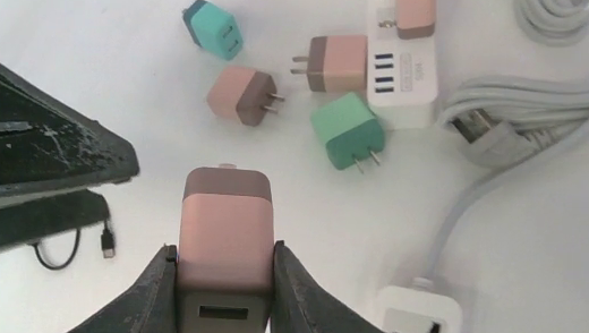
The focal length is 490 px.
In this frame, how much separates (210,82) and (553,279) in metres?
0.307

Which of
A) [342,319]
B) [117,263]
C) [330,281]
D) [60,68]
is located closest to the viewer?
[342,319]

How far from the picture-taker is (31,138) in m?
0.150

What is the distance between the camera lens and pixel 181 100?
44.5cm

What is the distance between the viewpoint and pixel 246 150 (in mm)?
403

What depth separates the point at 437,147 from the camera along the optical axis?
1.219ft

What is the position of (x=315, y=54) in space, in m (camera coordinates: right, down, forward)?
(0.015, -0.089, 0.404)

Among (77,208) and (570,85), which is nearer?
(77,208)

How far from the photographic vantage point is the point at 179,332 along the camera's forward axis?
0.412 feet

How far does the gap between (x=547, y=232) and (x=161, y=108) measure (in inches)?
12.62

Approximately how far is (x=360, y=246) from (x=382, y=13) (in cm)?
18.8

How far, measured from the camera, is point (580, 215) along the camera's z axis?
12.98 inches

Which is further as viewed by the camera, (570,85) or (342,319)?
(570,85)

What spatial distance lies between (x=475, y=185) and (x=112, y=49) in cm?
37.1

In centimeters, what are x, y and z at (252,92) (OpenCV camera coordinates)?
(-3.5, -5.9, 39.7)

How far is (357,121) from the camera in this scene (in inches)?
14.31

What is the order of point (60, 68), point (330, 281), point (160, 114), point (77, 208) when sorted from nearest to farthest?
1. point (77, 208)
2. point (330, 281)
3. point (160, 114)
4. point (60, 68)

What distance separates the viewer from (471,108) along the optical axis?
1.126 feet

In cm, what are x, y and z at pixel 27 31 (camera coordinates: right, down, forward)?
(-31.2, -16.0, 54.6)

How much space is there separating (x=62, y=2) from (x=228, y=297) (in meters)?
0.554

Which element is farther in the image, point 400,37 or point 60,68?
point 60,68

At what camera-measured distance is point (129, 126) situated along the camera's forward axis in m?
0.442
